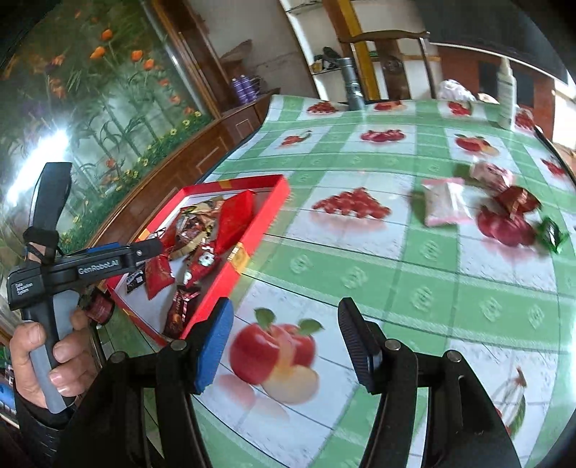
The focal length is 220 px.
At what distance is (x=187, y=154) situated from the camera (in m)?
1.106

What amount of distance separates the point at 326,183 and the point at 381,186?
0.079 m

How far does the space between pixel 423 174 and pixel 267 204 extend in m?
0.216

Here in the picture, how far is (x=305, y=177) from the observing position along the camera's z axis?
0.335 meters

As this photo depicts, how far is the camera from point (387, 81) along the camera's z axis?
2.531ft

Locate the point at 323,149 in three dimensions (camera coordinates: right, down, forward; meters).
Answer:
(0.071, -0.175, 0.383)

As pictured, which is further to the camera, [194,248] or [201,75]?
[201,75]

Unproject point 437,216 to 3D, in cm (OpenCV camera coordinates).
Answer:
(15.9, -2.9, 19.1)

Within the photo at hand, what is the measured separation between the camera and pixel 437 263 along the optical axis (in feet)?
0.554

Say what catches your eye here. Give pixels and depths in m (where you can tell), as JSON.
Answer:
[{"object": "pale packet", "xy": [491, 175]}, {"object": "pink-white packet", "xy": [445, 202], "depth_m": 0.190}, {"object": "dark red packet", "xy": [518, 200]}, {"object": "small green wrapper", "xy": [553, 234]}]

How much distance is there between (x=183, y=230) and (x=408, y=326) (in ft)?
0.882

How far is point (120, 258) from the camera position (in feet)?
0.443

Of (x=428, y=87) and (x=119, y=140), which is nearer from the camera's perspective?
(x=119, y=140)

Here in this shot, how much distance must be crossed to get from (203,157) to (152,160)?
0.324 metres

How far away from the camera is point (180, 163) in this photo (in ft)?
3.542

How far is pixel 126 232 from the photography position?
869mm

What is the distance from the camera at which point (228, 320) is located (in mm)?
108

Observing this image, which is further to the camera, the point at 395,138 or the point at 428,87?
the point at 428,87
